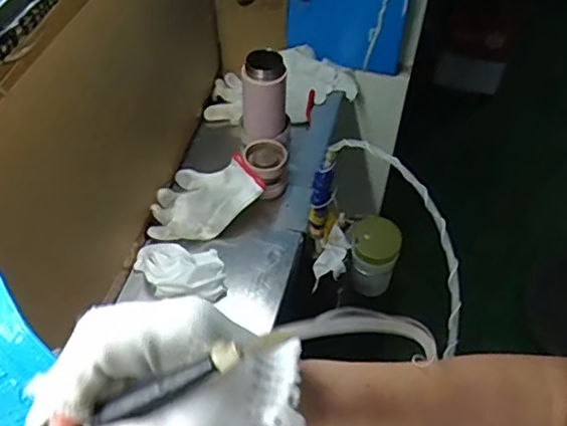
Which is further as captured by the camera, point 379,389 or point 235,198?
point 235,198

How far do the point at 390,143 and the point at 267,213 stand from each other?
0.425 metres

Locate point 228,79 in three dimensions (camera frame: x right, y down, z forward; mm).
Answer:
(-102, -247, 1098)

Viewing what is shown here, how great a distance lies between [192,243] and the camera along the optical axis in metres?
0.851

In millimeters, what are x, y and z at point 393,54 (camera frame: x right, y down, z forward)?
(201, -289, 1080)

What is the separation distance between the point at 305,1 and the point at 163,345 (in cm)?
89.2

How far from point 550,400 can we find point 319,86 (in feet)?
2.772

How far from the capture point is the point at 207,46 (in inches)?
40.39

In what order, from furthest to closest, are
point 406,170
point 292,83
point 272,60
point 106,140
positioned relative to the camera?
1. point 292,83
2. point 272,60
3. point 106,140
4. point 406,170

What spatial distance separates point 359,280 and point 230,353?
0.755 metres

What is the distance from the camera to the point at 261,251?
0.859 m

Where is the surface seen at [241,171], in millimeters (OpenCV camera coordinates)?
(-63, -63, 894)

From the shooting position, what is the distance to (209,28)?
100.4 centimetres

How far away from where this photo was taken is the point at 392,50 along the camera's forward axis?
1.068 m

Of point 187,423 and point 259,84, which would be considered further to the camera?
point 259,84

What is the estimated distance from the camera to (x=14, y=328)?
0.343 metres

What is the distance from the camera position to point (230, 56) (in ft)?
3.534

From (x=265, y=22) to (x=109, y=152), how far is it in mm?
441

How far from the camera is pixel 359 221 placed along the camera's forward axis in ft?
3.093

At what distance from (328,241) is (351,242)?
0.036 meters

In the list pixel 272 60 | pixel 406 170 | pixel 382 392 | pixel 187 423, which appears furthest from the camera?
pixel 272 60

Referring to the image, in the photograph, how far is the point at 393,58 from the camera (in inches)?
42.64

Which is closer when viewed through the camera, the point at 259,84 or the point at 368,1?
the point at 259,84
